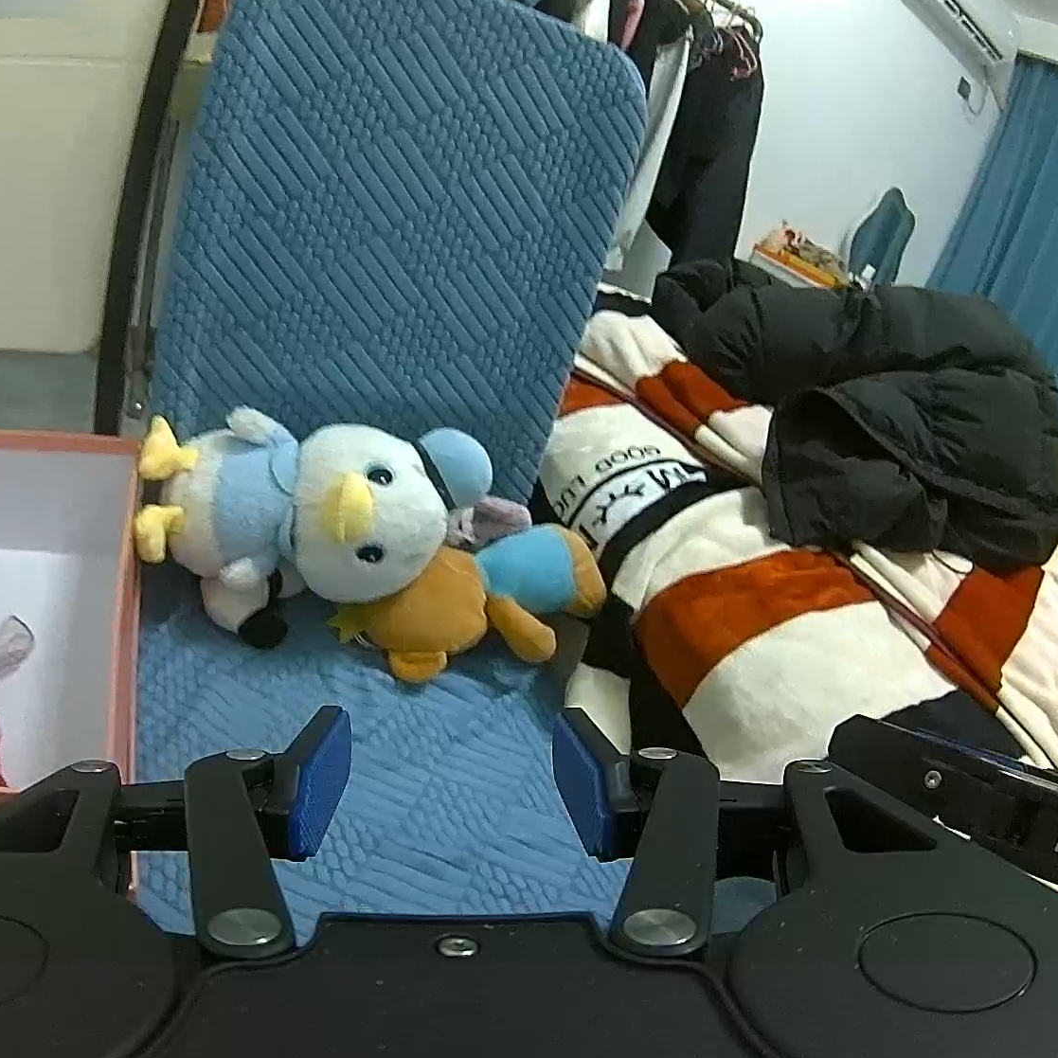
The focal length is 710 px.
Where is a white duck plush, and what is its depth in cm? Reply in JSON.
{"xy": [346, 511], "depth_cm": 50.6}
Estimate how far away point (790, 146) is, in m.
1.890
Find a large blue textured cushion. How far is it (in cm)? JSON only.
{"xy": [409, 165], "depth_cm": 50.7}
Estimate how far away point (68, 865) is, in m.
0.066
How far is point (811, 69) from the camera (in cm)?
170.5
